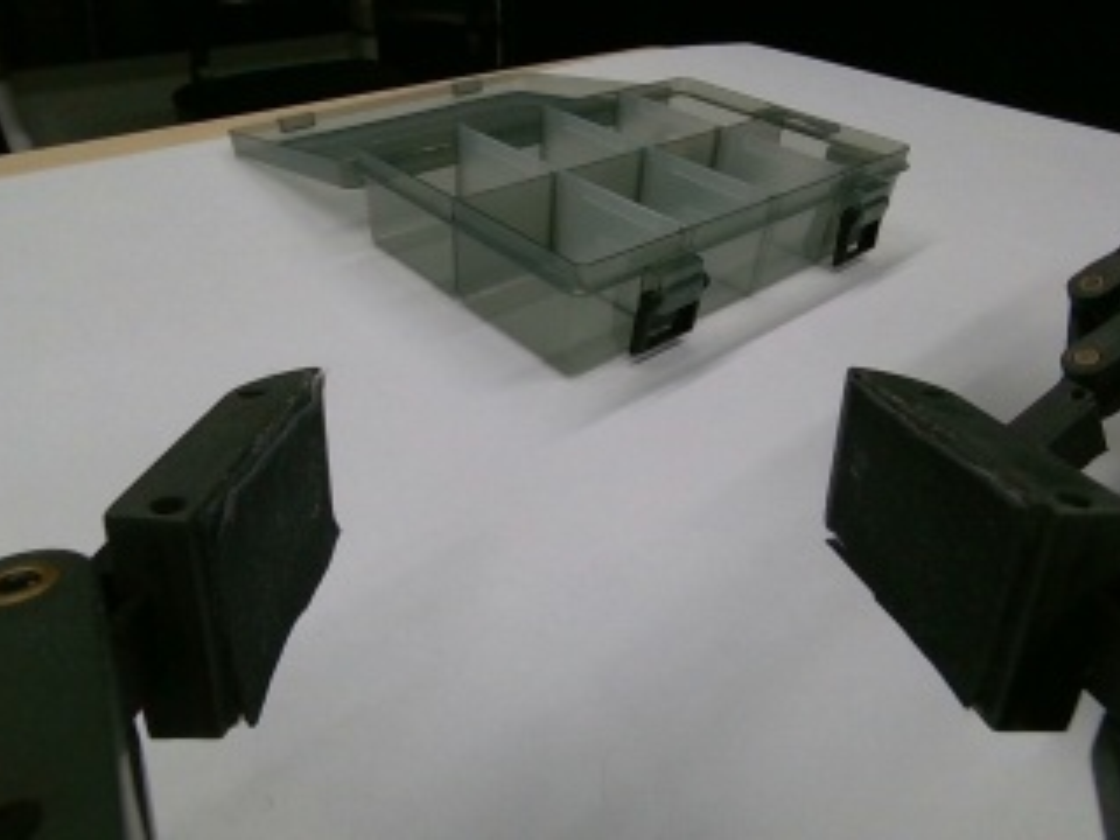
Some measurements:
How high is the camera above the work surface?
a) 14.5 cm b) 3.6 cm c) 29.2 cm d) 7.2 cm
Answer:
a)
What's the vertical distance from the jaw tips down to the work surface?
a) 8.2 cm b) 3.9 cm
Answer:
a)
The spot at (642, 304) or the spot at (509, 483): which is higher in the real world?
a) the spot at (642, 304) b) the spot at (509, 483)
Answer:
a)
